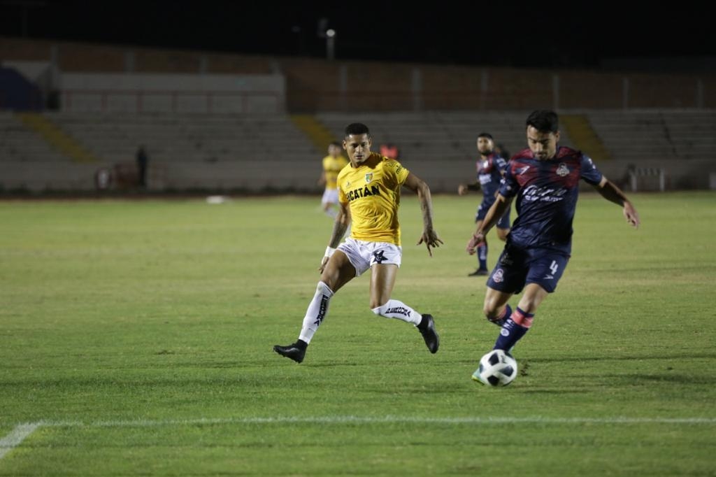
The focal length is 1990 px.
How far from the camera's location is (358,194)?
1902 cm

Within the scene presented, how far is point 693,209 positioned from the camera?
6781cm

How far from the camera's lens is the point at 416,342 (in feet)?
68.4

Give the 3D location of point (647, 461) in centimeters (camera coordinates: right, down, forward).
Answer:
(171, 131, 1173)

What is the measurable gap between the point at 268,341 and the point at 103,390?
5.02 meters

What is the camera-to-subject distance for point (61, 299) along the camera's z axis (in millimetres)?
29547

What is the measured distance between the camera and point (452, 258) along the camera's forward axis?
39969 mm

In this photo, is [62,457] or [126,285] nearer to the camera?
[62,457]

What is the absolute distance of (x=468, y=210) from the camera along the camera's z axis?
72.1 metres

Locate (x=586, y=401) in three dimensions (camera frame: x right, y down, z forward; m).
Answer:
(1.70, 1.21, 14.80)

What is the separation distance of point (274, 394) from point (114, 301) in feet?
44.4

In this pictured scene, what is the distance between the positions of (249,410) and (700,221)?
4289cm

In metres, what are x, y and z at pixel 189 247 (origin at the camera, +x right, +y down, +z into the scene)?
(-3.90, 0.22, 45.94)

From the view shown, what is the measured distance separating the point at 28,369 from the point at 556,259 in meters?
5.39

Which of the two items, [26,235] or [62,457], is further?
[26,235]

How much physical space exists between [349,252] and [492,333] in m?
3.30

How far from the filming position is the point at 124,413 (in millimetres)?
14758

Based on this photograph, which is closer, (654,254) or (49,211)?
(654,254)

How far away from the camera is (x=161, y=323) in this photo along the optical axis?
24437 millimetres

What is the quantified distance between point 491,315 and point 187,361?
329cm

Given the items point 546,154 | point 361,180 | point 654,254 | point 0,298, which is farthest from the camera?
point 654,254

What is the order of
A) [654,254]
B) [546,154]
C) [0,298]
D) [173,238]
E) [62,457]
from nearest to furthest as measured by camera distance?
[62,457]
[546,154]
[0,298]
[654,254]
[173,238]

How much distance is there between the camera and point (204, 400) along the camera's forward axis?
1552cm
